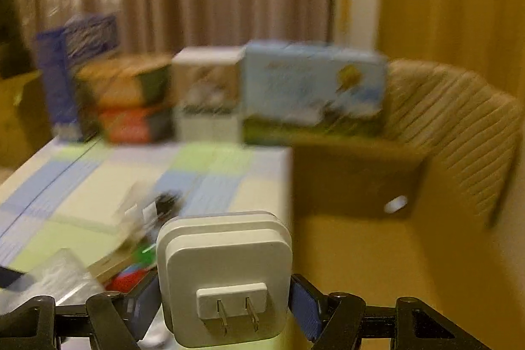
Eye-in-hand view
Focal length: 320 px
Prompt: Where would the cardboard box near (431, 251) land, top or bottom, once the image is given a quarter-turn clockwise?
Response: Bottom.

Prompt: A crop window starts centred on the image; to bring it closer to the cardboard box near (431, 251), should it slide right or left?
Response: Right.

